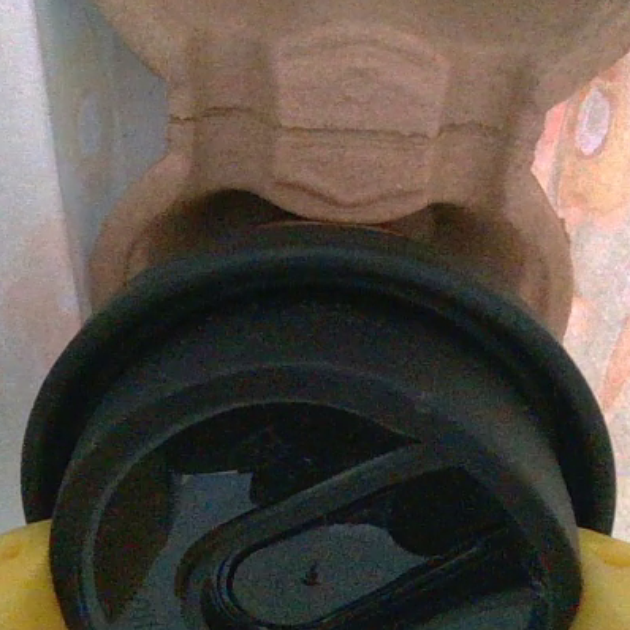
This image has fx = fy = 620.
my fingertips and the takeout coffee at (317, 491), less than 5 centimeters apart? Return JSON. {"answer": true}
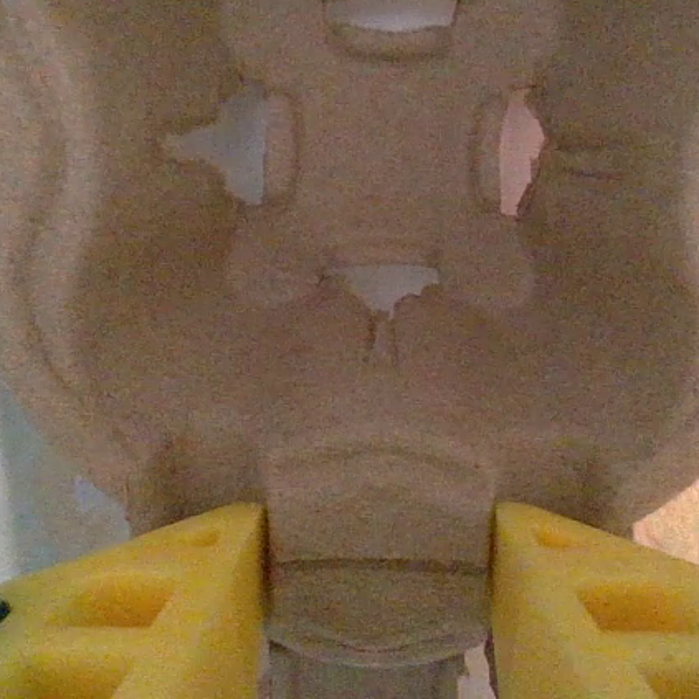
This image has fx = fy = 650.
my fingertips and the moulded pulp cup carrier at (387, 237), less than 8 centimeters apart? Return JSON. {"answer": true}
